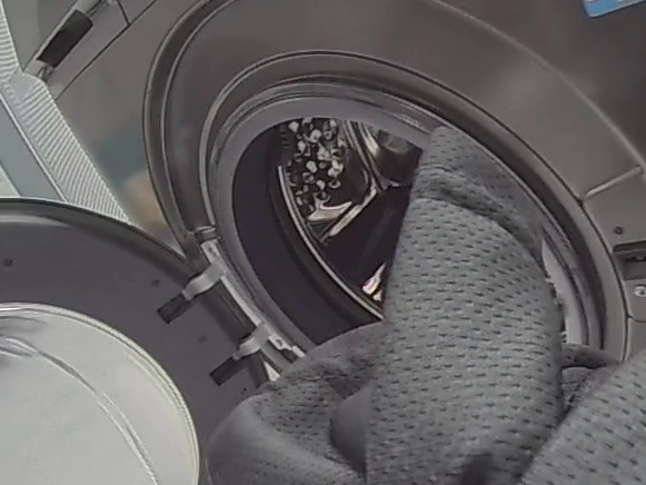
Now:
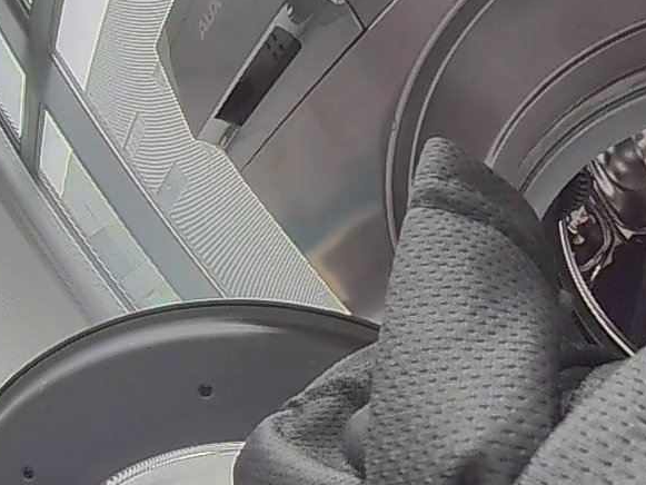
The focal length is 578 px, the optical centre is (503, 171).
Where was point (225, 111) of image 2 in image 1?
[44, 55]
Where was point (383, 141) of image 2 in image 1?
[142, 103]
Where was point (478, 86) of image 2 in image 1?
[196, 79]
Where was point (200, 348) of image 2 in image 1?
[5, 236]
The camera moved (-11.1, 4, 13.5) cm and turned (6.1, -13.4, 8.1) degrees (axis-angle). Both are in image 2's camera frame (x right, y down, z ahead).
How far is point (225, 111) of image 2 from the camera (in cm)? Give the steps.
Match in image 1: (44, 55)
Lens distortion: too large to triangulate
Estimated depth: about 37.1 cm
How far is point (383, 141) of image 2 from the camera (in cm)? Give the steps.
Match in image 1: (142, 103)
Lens distortion: too large to triangulate
Estimated depth: about 31.9 cm
